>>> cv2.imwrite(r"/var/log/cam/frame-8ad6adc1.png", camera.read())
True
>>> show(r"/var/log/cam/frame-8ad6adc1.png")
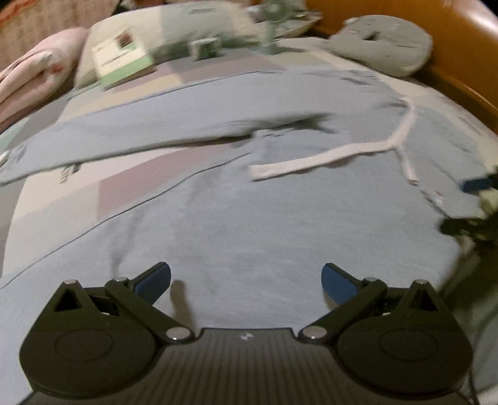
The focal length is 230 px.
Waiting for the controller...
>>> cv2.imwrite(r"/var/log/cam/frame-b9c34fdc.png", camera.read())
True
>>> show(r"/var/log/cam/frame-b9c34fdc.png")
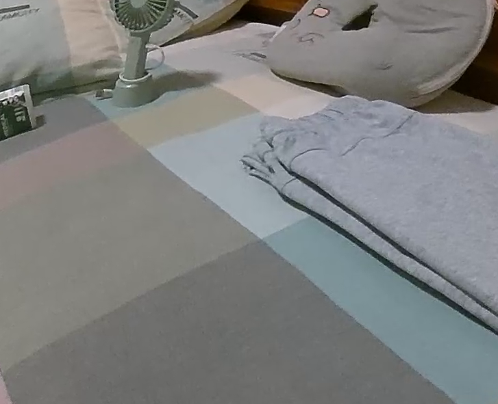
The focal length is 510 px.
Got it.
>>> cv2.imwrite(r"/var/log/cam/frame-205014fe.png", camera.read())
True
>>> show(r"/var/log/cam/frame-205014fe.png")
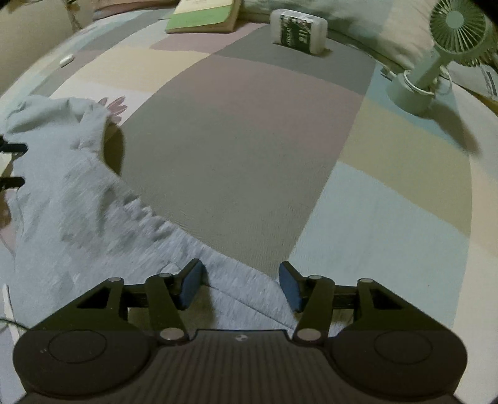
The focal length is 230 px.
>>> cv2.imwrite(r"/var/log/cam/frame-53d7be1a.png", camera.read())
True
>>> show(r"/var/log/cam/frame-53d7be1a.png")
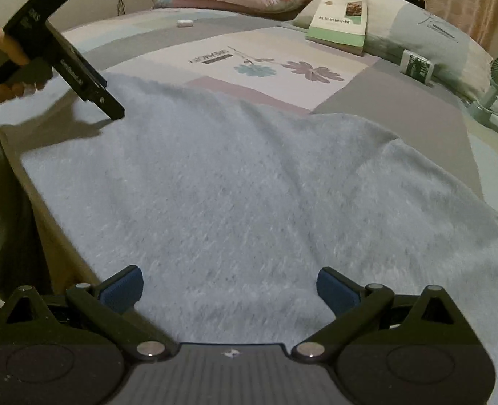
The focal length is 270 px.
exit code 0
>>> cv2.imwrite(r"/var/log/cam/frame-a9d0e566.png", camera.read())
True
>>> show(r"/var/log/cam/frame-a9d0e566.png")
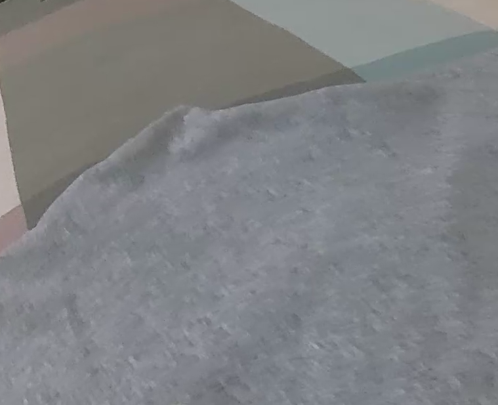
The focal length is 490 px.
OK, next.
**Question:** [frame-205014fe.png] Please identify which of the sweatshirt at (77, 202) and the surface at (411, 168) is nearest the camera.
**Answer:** sweatshirt at (77, 202)

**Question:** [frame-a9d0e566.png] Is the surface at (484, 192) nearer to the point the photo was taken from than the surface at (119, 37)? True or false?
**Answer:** True.

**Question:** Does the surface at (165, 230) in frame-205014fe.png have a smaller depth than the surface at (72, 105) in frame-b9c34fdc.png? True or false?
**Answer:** True.

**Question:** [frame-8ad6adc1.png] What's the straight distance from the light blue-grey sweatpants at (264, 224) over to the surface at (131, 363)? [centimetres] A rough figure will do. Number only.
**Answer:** 16

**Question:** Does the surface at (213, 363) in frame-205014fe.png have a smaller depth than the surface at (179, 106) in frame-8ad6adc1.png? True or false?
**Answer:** True.

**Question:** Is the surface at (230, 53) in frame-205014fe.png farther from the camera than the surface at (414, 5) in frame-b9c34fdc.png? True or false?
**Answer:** False.

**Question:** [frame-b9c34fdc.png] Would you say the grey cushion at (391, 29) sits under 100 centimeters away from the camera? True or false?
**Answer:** True.

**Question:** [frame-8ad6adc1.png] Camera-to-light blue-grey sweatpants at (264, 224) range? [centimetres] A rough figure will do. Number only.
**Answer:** 20

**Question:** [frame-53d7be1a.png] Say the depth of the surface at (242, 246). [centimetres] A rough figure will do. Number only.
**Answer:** 16

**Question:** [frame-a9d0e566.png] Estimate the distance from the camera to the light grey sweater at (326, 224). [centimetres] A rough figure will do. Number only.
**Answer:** 23

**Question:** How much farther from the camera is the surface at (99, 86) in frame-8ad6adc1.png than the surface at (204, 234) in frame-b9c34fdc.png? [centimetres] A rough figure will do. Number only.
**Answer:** 10

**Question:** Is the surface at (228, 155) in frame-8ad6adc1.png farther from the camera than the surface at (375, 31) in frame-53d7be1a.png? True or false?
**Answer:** False.

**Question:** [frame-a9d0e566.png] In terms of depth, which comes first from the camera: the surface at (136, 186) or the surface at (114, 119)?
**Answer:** surface at (136, 186)

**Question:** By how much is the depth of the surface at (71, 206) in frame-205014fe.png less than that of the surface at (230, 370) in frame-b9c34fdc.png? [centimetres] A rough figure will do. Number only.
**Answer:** 16

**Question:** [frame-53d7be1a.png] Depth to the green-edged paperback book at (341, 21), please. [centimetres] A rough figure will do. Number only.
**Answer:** 63

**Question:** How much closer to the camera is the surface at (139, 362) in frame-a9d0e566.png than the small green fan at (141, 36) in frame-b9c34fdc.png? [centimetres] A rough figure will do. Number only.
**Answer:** 53

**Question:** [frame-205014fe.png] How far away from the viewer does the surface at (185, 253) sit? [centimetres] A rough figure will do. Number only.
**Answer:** 15

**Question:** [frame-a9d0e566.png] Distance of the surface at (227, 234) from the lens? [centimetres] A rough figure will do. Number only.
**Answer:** 23

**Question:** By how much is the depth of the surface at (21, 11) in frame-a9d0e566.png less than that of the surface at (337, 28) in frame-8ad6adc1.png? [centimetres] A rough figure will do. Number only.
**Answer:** 16

